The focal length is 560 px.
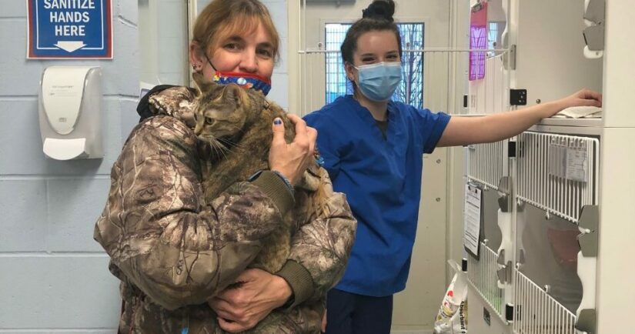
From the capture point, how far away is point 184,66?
225 cm

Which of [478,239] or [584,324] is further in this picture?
[478,239]

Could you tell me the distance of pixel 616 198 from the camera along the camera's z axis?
3.89ft

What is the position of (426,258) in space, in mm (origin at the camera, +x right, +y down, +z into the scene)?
(612, 518, 3152)

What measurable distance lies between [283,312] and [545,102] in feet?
3.65

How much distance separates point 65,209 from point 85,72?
1.22 ft

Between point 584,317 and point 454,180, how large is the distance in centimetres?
188

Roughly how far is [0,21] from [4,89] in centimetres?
18

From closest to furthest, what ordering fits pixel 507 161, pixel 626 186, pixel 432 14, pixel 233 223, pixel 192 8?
pixel 233 223 → pixel 626 186 → pixel 507 161 → pixel 192 8 → pixel 432 14

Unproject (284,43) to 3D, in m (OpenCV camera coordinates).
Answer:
(-0.15, -0.57, 2.56)

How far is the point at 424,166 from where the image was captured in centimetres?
314

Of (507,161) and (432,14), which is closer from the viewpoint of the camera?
(507,161)

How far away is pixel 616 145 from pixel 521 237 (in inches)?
21.7

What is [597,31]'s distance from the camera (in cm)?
122

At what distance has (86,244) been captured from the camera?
151cm

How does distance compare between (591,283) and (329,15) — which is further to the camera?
(329,15)

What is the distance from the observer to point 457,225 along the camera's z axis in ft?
10.1

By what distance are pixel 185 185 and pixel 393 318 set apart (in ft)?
8.36

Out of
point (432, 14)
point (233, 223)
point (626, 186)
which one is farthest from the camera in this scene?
point (432, 14)

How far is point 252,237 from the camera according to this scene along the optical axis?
2.84 feet

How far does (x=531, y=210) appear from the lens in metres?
1.65

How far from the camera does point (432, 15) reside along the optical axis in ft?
9.61

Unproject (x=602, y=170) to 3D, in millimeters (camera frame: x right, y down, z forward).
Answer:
(601, 7, 1181)
